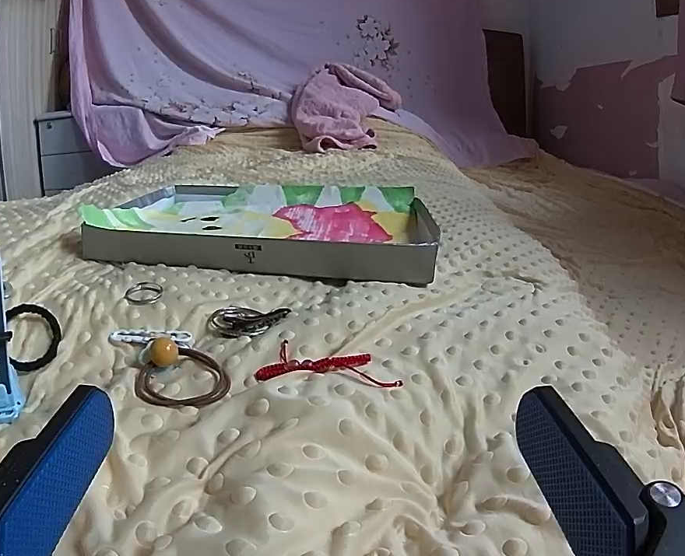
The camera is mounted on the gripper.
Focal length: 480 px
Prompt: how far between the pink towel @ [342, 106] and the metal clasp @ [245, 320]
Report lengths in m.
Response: Around 1.19 metres, point to point.

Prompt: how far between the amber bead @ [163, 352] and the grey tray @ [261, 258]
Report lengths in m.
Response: Around 0.16 metres, point to point.

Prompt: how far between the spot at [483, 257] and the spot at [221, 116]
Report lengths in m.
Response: Around 1.17 metres, point to point.

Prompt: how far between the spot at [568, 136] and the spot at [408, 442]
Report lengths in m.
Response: Around 1.70 metres, point to point.

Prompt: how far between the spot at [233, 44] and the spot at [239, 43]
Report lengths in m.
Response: Around 0.03 metres, point to point.

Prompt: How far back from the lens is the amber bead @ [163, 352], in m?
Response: The depth is 0.27 metres.

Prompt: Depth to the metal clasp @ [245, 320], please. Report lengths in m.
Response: Estimated at 0.32 metres.

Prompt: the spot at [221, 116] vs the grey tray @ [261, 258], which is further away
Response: The spot at [221, 116] is the farther one.

